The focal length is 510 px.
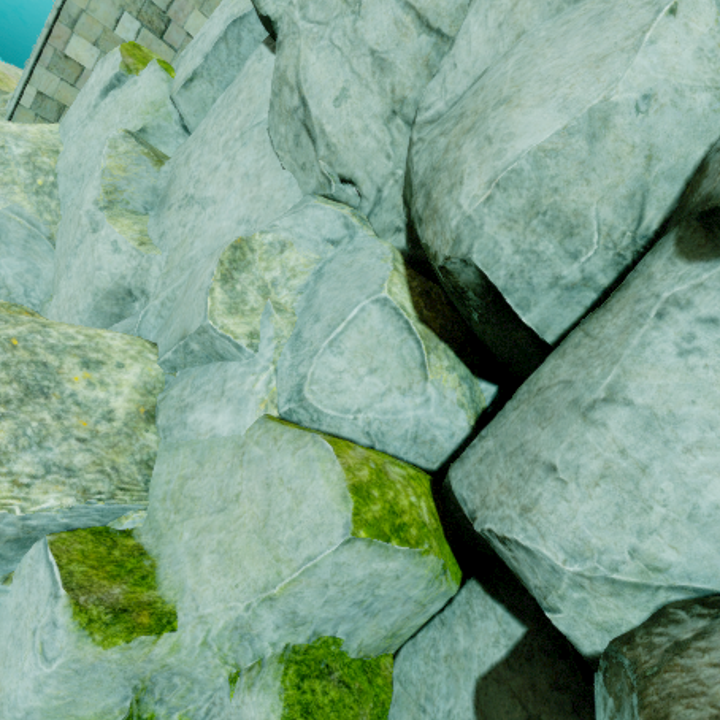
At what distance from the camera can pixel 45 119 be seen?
10.4 metres

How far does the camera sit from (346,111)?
464 cm

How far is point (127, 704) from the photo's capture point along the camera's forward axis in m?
3.04

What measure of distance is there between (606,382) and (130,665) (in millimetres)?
3062

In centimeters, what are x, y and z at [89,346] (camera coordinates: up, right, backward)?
(8, -207, -414)

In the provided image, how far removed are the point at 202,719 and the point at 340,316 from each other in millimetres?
2802

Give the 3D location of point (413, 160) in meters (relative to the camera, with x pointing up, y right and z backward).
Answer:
(1.38, 0.39, -3.66)

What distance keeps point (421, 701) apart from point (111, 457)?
2.70 metres

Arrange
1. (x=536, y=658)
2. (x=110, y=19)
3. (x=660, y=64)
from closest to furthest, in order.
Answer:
(x=660, y=64) → (x=536, y=658) → (x=110, y=19)

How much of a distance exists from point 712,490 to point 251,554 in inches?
96.9

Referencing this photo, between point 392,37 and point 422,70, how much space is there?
0.38 metres

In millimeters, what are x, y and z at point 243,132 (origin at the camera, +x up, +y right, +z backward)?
(2436, -1232, -5851)

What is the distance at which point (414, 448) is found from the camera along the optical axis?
147 inches

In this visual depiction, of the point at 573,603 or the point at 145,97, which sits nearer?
the point at 573,603

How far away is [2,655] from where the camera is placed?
3160 millimetres

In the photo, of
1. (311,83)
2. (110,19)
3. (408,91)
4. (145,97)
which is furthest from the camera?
(110,19)

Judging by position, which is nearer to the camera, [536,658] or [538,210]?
[538,210]

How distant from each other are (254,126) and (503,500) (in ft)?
16.2

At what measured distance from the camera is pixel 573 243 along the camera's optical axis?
263cm

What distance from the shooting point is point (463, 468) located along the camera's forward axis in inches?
120

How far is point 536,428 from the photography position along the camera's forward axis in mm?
2499

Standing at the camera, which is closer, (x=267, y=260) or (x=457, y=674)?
(x=457, y=674)

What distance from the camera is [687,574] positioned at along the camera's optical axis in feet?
6.13
